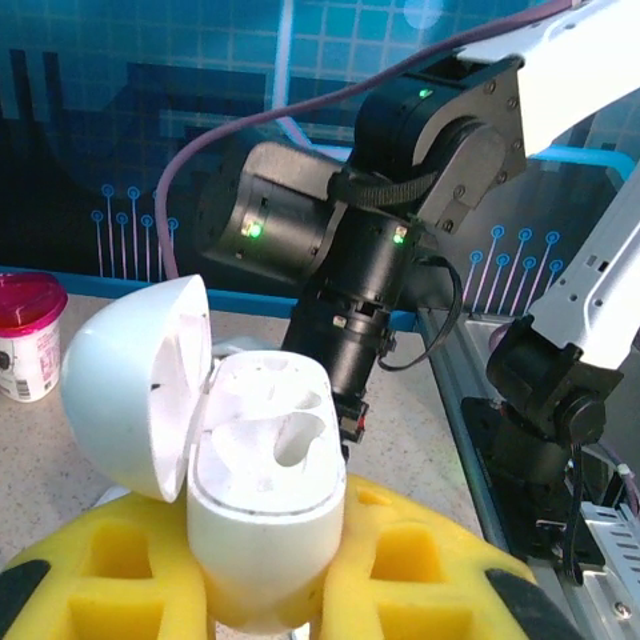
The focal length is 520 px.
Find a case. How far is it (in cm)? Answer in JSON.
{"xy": [266, 492], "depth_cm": 6.1}
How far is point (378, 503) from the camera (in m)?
0.078
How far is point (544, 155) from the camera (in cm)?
63.7
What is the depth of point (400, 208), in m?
0.264
